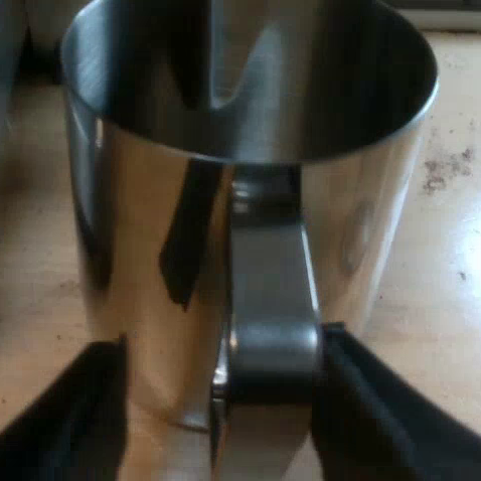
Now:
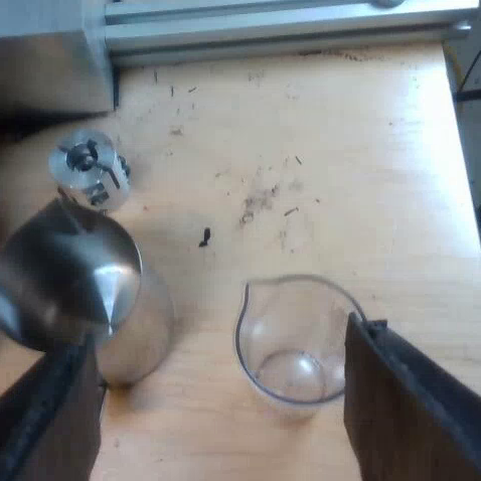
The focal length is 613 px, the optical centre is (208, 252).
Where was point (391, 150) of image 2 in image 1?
out of view
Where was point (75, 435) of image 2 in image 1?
on the gripper
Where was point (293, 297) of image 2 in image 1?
out of view
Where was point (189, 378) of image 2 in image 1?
hidden
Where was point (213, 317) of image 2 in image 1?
[419, 315]
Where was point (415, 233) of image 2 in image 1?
out of view
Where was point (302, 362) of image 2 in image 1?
out of view
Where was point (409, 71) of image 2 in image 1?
out of view
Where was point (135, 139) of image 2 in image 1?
hidden
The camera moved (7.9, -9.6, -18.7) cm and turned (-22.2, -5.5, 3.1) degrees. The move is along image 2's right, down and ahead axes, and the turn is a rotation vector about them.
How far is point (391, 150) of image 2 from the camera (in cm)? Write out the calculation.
Match in image 1: out of view, so can't triangulate
Depth by eye ≈ 39.7 cm
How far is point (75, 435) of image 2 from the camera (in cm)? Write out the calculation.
Match in image 1: it moves with the camera, so can't triangulate
Depth by eye ≈ 10.4 cm
